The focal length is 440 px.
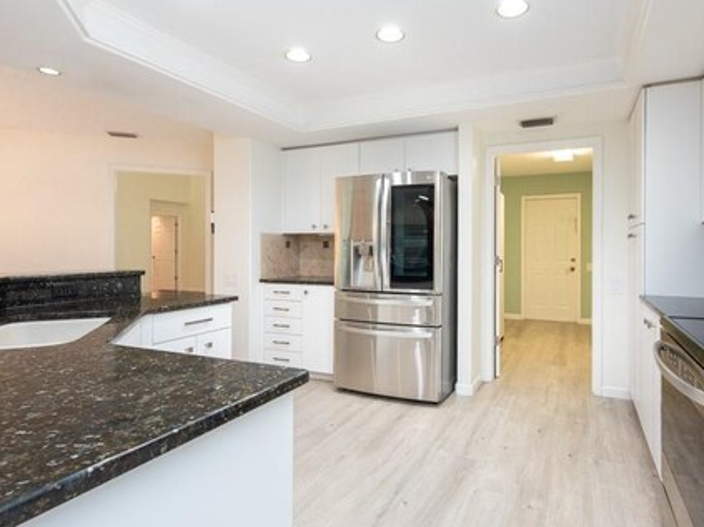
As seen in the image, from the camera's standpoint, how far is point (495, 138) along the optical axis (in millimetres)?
3666

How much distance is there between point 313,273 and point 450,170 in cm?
190

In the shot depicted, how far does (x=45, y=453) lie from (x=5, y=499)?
0.13 metres

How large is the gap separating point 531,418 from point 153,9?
3292 mm

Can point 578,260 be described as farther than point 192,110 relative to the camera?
Yes

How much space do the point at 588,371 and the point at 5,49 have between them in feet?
15.5

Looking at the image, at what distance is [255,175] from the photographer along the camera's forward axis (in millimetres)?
4079

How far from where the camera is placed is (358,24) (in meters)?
2.31

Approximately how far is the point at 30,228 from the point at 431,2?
458 cm

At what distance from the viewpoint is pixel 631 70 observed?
224cm

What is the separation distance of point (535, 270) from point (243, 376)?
6.51m

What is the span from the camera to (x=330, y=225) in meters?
4.12

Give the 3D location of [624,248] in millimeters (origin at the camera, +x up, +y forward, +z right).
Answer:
(121, 3217, 2132)

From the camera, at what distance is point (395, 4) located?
2.09m

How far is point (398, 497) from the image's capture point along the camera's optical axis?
7.00 feet

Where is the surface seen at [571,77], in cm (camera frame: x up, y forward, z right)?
(118, 262, 140)

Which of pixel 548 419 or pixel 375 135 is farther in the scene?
pixel 375 135

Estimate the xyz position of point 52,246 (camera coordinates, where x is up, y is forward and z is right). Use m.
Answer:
(0.19, 4.85, -3.00)

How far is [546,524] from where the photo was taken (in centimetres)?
187

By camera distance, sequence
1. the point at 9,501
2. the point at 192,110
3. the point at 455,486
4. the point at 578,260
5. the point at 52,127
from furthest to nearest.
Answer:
the point at 578,260, the point at 52,127, the point at 192,110, the point at 455,486, the point at 9,501

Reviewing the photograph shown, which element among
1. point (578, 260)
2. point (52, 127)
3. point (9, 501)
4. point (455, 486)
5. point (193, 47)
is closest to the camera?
point (9, 501)

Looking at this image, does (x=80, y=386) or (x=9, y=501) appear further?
(x=80, y=386)

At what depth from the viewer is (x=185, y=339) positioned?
8.43ft
